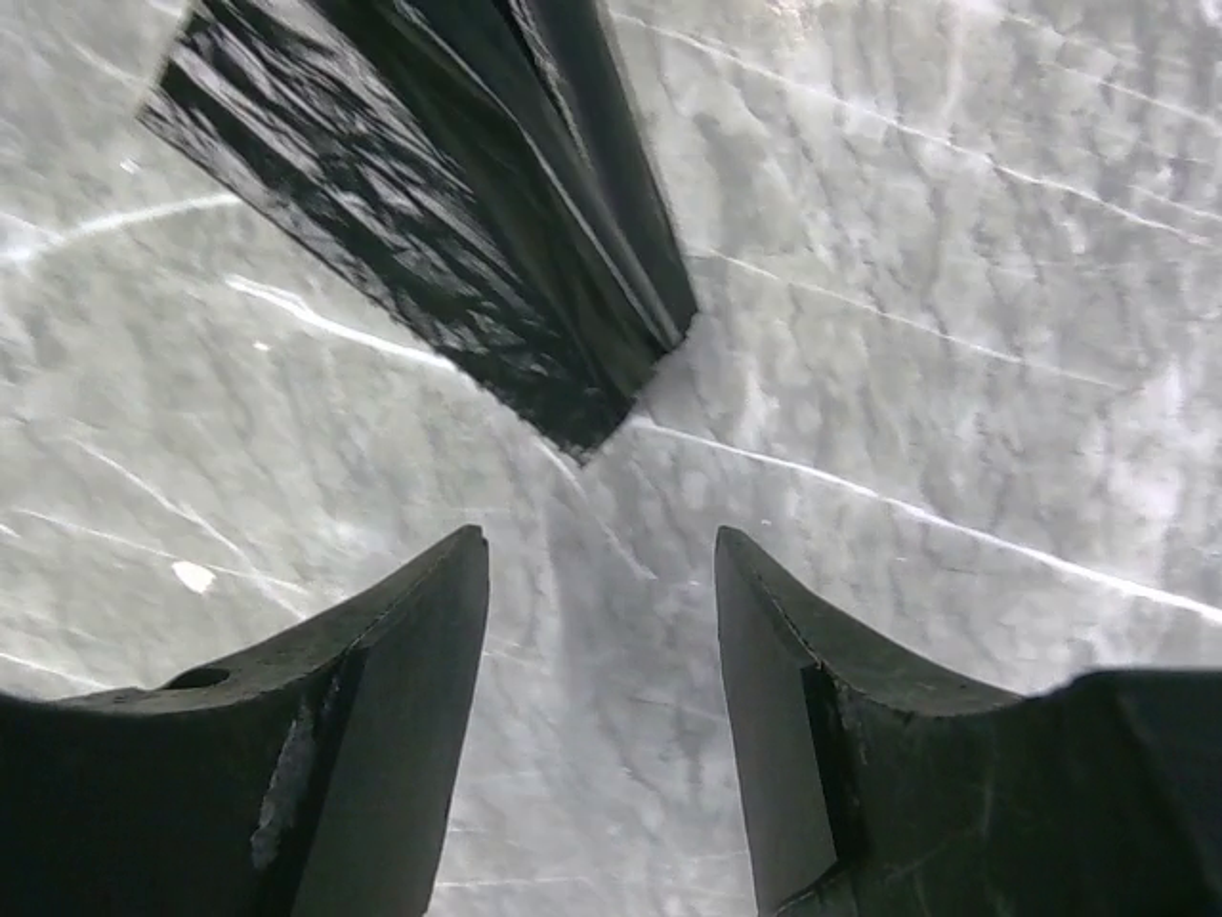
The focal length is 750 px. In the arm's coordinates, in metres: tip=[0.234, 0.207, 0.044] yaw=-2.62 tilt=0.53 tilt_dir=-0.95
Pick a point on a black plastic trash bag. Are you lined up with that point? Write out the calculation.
Black plastic trash bag: pixel (447, 148)
Spot straight below the gripper: (612, 486)
Error right in the picture ≈ -0.032 m
Error up in the picture ≈ 0.075 m
Picture right, in the arm's axes = (cos(yaw), sin(yaw)) = (cos(-2.62), sin(-2.62)) = (-0.867, -0.498)
Picture up, in the arm's axes = (-sin(yaw), cos(yaw)) = (0.498, -0.867)
Move = error right × picture right + error up × picture up = -0.032 × (-0.867, -0.498) + 0.075 × (0.498, -0.867) = (0.065, -0.049) m
Target = tip + move = (0.234, 0.207) + (0.065, -0.049) = (0.299, 0.158) m
Length of the move = √(0.065² + (-0.049)²) = 0.081 m
Lined up (within 0.02 m)? 0.081 ≥ 0.02, so no
